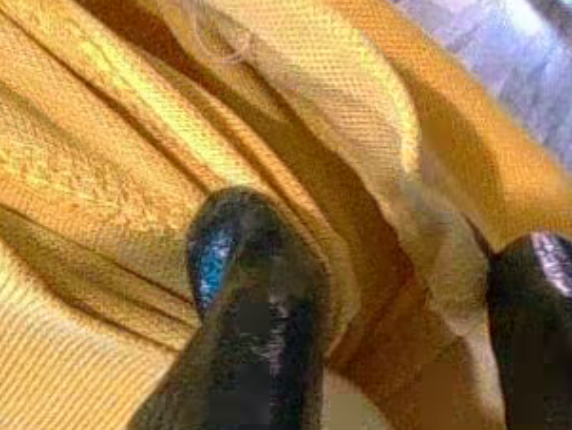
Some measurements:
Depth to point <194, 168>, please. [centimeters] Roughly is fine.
11
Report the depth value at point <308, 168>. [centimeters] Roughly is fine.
12
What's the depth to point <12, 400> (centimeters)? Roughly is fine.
10
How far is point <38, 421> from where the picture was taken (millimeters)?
104
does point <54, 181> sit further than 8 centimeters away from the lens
Yes.
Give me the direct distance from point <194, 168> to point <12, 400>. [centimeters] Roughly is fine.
4
